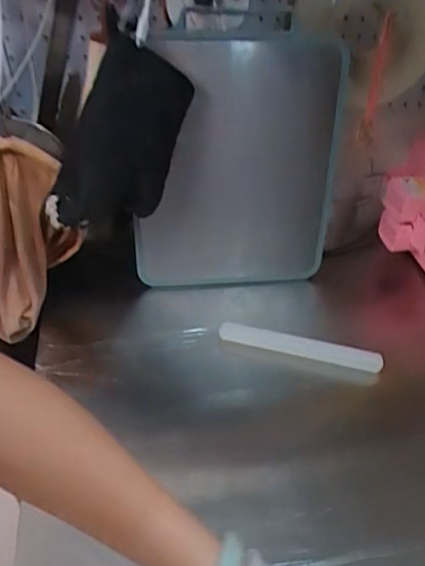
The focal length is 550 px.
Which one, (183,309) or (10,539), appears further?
(10,539)

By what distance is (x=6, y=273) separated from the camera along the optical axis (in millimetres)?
790

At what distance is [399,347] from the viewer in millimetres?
946

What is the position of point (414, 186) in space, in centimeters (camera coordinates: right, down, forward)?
(30.5, -14.4, 84.2)

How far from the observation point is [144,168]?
762mm

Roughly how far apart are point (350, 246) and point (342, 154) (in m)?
0.206

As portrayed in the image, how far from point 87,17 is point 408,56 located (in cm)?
42.2

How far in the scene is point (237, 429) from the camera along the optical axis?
1.092 meters

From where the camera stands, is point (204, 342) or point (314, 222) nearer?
point (204, 342)

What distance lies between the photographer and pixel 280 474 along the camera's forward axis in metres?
1.183

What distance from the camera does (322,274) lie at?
961mm

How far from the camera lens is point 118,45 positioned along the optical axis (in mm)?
655

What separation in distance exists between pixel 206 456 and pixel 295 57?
29.99 inches

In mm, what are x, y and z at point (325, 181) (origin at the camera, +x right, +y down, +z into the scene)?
(168, -148, 829)

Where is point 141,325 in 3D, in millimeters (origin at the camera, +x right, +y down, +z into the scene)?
(-109, 66, 854)

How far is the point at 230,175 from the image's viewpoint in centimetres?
80.2

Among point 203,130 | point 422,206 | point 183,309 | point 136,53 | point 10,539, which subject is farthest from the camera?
point 10,539

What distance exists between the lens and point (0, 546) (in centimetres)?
119.6

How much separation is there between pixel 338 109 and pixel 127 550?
611 millimetres

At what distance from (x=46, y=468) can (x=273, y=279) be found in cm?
59.3

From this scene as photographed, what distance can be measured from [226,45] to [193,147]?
0.426ft

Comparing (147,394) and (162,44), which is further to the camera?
(147,394)

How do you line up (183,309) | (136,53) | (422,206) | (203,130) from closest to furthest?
(136,53)
(203,130)
(422,206)
(183,309)
